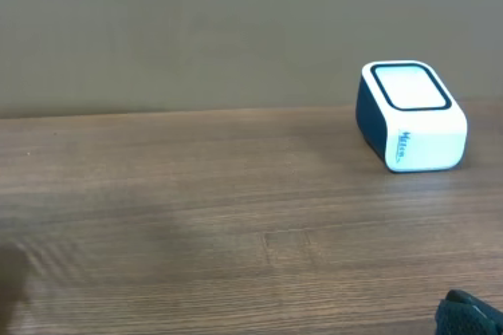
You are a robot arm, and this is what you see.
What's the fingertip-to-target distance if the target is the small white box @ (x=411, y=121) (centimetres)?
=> About 41.5 cm from the small white box @ (x=411, y=121).
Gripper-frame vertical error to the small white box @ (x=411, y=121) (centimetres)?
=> In the gripper frame, the vertical correction needed to align with the small white box @ (x=411, y=121) is 8.7 cm down.
